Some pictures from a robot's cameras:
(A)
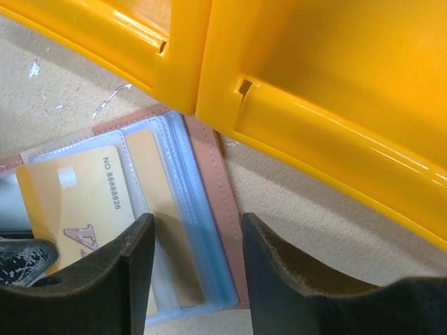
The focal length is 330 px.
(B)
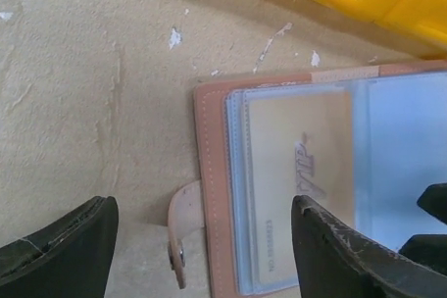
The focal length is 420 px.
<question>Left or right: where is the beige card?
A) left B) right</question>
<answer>B) right</answer>
